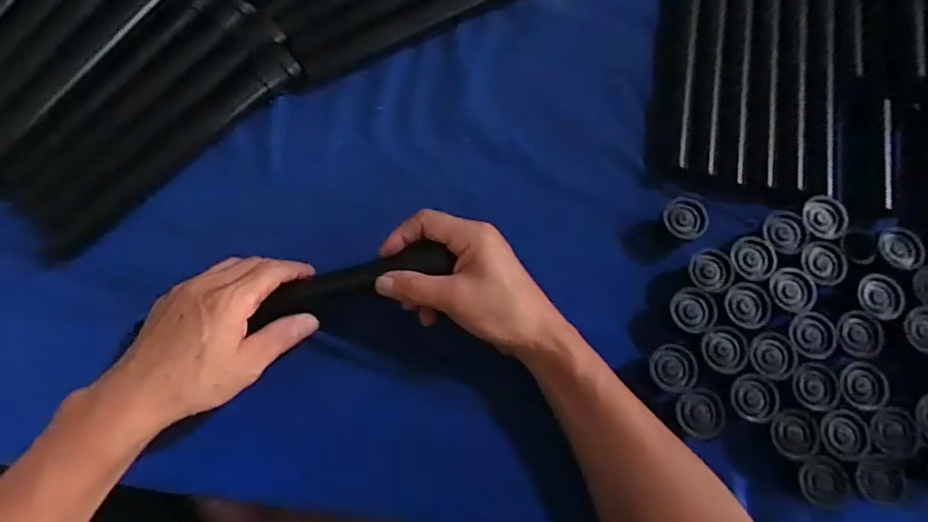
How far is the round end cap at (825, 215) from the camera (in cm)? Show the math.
Edges: (801, 217), (848, 217)
True size ≈ 3.8 cm
Size in the image = 848 − 801 = 47 px
Focal length ≈ 560 px
Distance = focal length × true size / size in the image = 560 × 3.8 / 47 = 45.3 cm
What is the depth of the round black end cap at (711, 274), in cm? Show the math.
Edges: (688, 272), (734, 272)
True size ≈ 3.6 cm
Size in the image = 734 − 688 = 46 px
Distance = focal length × true size / size in the image = 560 × 3.6 / 46 = 43.8 cm
